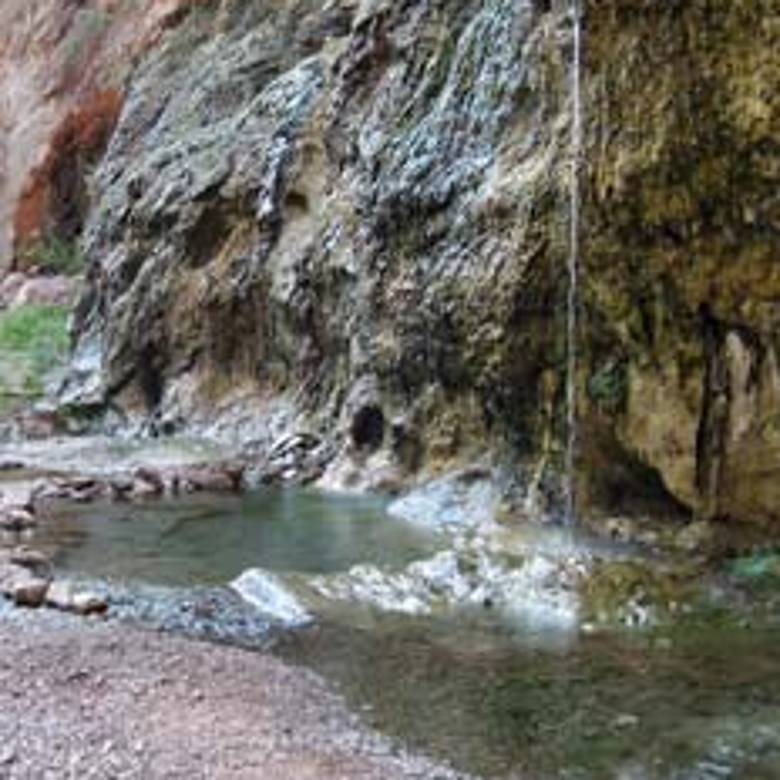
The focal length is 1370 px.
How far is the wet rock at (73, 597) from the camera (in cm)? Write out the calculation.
Edges: (45, 592), (109, 604)
True size ~ 33.0 cm
Size in pixels = sqrt((109 - 45)**2 + (604 - 592)**2) = 65 px
Depth = focal length * true size / size in pixels = 1370 * 33.0 / 65 = 695.5 cm
